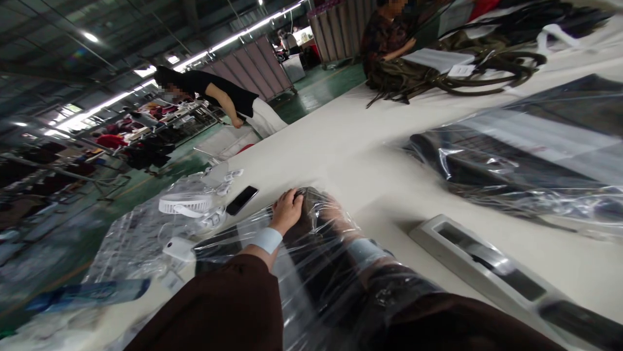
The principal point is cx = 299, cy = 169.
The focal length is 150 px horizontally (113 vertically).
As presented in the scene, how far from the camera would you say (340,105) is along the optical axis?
3.011ft

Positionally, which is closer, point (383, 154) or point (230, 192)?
point (383, 154)

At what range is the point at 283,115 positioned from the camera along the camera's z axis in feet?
13.188

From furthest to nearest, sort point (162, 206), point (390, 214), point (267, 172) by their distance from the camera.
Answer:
point (267, 172) → point (162, 206) → point (390, 214)

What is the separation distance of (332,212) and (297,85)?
456.7 cm

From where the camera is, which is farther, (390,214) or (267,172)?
(267,172)

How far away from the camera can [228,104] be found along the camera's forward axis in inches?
43.70

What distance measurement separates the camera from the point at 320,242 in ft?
1.040

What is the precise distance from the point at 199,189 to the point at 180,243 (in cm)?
39.3

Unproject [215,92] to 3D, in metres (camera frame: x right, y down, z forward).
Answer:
(-0.583, -0.705, 1.046)

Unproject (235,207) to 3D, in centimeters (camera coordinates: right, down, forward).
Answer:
(-27.6, 22.0, 65.2)

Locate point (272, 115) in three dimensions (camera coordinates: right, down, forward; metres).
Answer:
(-0.222, -0.597, 1.253)

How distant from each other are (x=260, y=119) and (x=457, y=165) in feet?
4.139

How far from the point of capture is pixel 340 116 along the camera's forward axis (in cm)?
82.7

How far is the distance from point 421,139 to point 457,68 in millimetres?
554

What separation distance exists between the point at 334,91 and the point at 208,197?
14.132ft

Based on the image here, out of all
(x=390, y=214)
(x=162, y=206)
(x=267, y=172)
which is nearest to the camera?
(x=390, y=214)

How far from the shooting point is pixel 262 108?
1.208 meters

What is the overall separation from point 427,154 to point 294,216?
41.3 cm

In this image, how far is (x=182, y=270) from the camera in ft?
1.724

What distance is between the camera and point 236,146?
66.44 inches

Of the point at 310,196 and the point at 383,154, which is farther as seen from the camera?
the point at 383,154

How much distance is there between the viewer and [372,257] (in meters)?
0.259
